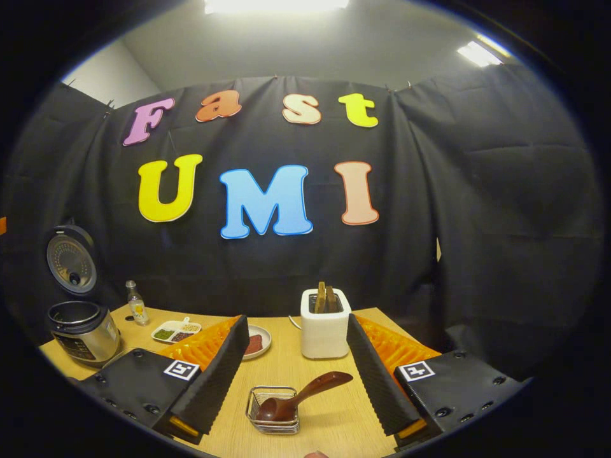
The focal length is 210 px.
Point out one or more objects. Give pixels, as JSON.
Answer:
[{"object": "wooden spoon", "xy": [298, 397]}, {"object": "bench", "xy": [330, 429]}, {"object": "wire chopstick holder", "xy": [273, 420]}]

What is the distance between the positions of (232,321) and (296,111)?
1033 millimetres

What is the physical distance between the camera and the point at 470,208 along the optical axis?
59.4 centimetres

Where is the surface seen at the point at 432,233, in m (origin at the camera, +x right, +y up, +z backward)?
(0.545, -0.020, -0.748)

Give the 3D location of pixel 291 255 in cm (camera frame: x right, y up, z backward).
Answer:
(-5.7, -12.0, -80.0)

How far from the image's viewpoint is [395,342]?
0.09m

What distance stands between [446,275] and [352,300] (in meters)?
0.42

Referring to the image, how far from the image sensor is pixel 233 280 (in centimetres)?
76.6

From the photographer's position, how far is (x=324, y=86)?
895 mm

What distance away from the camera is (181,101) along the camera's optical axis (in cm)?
75.1

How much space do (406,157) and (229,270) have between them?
999 mm

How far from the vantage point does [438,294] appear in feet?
2.27

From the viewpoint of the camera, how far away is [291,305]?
2.599ft

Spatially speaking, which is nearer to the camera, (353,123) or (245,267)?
(245,267)

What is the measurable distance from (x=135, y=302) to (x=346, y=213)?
3.069 feet

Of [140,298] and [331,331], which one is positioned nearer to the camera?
[331,331]

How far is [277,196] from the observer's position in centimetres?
80.1

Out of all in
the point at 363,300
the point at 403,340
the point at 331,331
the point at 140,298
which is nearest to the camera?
the point at 403,340
